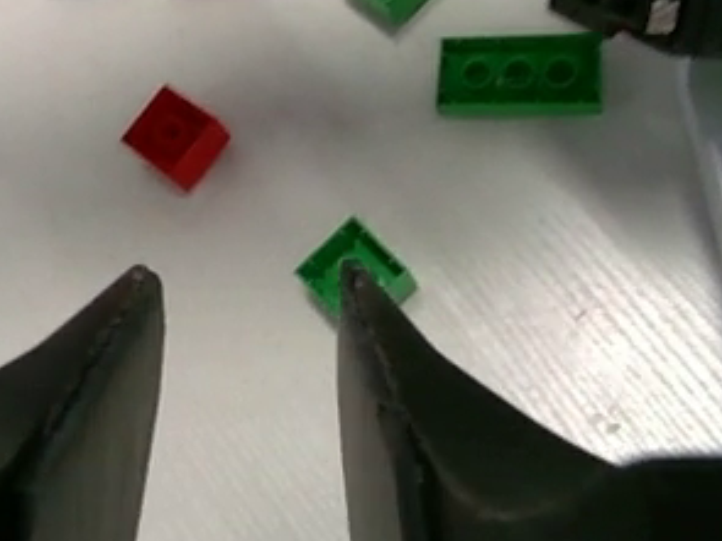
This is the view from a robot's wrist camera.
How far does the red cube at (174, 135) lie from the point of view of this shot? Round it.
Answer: The depth is 0.40 m.
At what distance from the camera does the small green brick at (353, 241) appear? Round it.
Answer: Roughly 0.37 m from the viewpoint.
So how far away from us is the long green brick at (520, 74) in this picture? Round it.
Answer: 0.38 m, roughly.
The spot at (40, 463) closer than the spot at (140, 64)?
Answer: Yes.
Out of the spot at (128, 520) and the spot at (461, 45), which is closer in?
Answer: It looks like the spot at (128, 520) is nearer.
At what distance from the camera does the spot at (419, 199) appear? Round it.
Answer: I'd estimate 0.38 m.
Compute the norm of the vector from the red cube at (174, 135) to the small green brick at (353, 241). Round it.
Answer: That's roughly 0.09 m.
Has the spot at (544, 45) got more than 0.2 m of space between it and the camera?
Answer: Yes.
